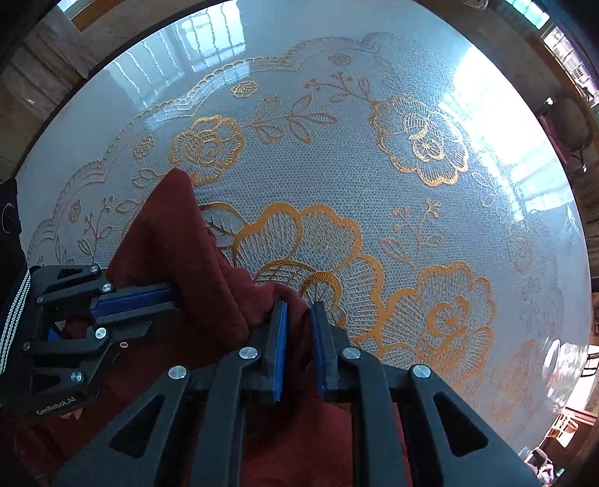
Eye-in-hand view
- Please tell me the depth of the surface at (x=367, y=202) as seen from the camera.
- ~0.136 m
- please estimate depth for the surface at (x=355, y=174)
- ~0.138 m
- What's the depth to the surface at (x=442, y=289)?
- ~0.130 m
- Need to know the nearer one: the surface at (x=250, y=234) or the surface at (x=230, y=281).
- the surface at (x=230, y=281)
- Straight-line distance, the surface at (x=230, y=281) to the surface at (x=355, y=174)?
- ~0.099 m
- Please estimate how far the surface at (x=442, y=289) lies from the surface at (x=358, y=253).
- ~0.066 m
